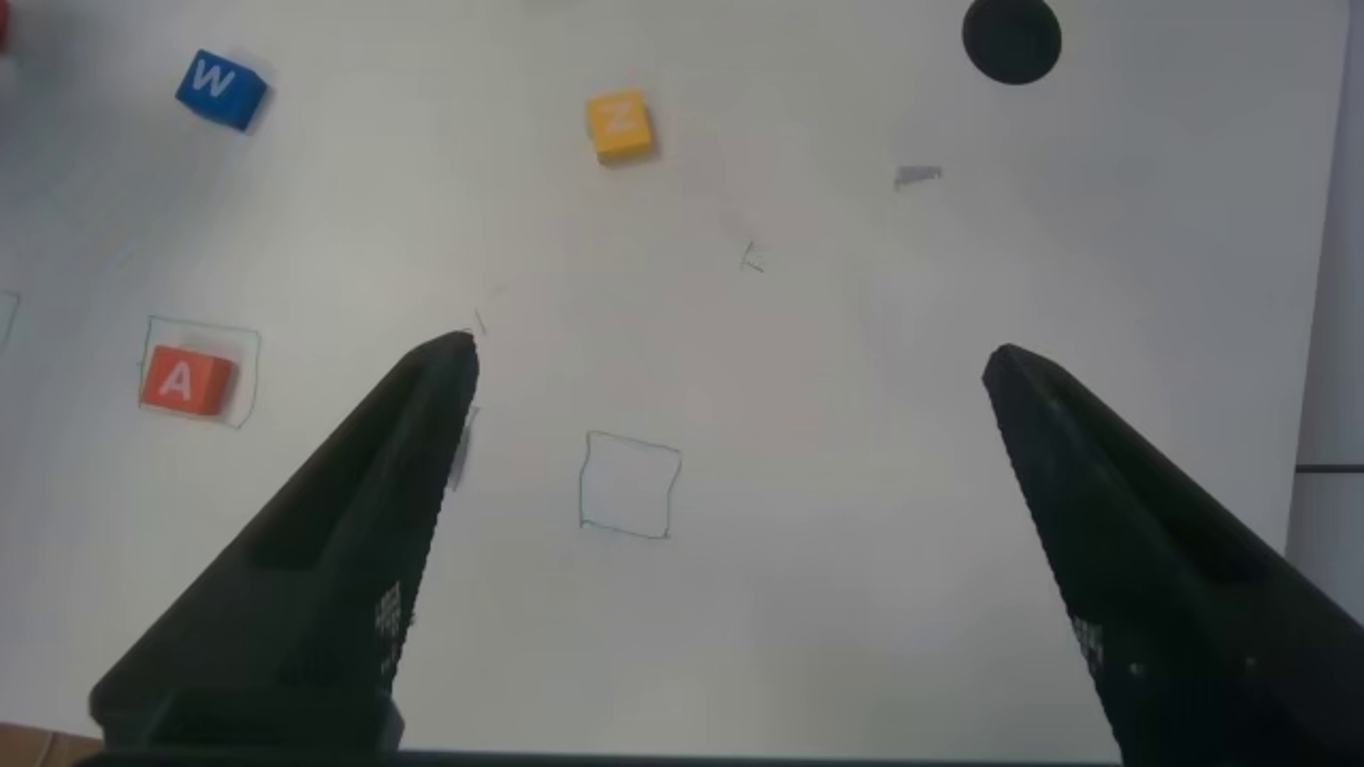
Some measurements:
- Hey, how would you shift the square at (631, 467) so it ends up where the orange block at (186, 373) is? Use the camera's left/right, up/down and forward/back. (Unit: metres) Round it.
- 0.22 m to the left; 0.05 m up; 0.02 m back
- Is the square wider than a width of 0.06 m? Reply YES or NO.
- NO
